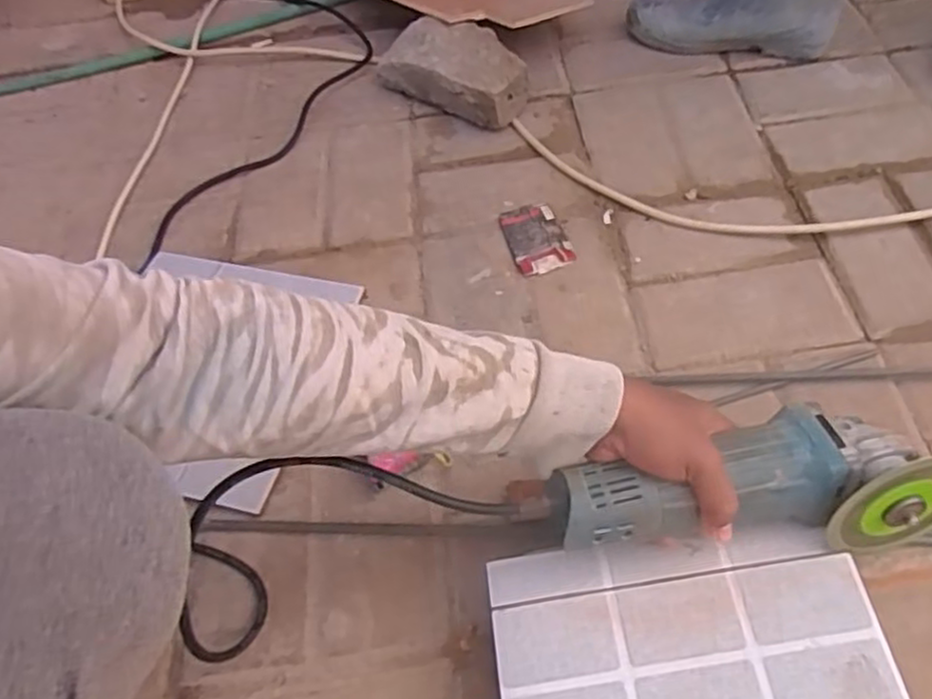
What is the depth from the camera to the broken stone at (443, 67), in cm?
92.4
